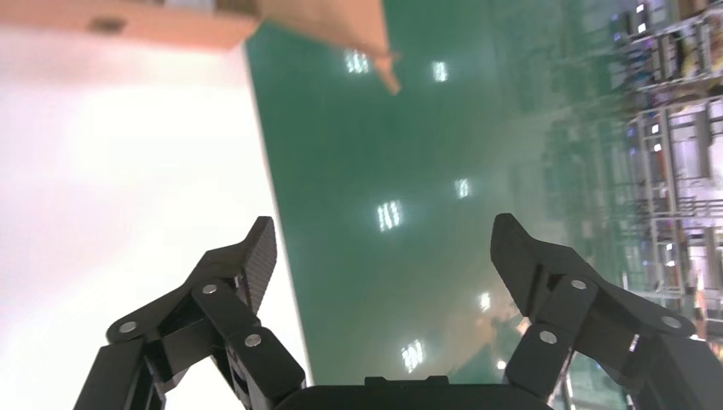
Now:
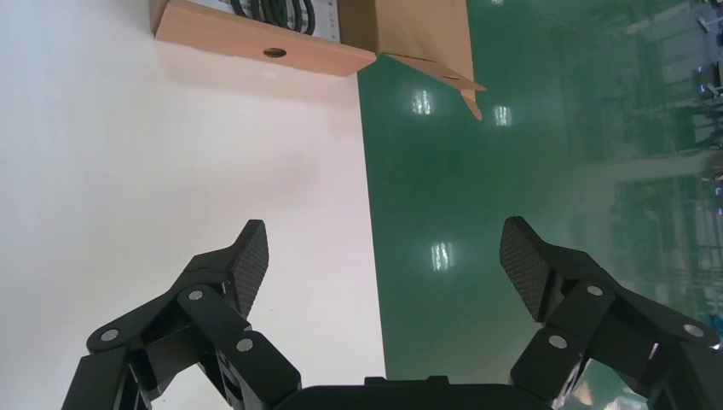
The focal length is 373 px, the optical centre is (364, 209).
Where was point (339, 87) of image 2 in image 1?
[224, 62]
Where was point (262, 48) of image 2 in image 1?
[82, 15]
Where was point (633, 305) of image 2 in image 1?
on the gripper
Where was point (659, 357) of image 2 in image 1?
on the gripper
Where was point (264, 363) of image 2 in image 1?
on the gripper
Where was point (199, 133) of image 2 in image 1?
[6, 145]
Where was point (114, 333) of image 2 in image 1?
on the gripper
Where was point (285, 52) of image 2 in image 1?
[127, 21]
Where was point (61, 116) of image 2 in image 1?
out of view
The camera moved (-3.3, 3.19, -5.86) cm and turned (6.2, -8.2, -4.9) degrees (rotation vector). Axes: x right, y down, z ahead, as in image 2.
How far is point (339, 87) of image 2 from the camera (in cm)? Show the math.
In image 1: (224, 62)
Lens distortion: small
Without the rotation = (224, 62) rotated by (-6.2, 8.2, 4.9) degrees = (296, 103)
Disparity in x = 296 - 339 = -43 px
Pixels from centre = 296 - 364 = -68 px
Depth = (focal length * move right - pixels from centre * move ahead) / disparity = (373 * (-3.3) - (-68) * (-5.86)) / (-43) = (-1230.9 - 398.48) / (-43) = -1629.38 / (-43) = 37.9 cm
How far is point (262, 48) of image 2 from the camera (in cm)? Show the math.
In image 1: (82, 15)
Lens distortion: small
Without the rotation = (82, 15) rotated by (-6.2, 8.2, 4.9) degrees = (182, 60)
Disparity in x = 182 - 262 = -80 px
Pixels from centre = 182 - 364 = -182 px
Depth = (focal length * move right - pixels from centre * move ahead) / disparity = (373 * (-3.3) - (-182) * (-5.86)) / (-80) = (-1230.9 - 1066.52) / (-80) = -2297.42 / (-80) = 28.7 cm
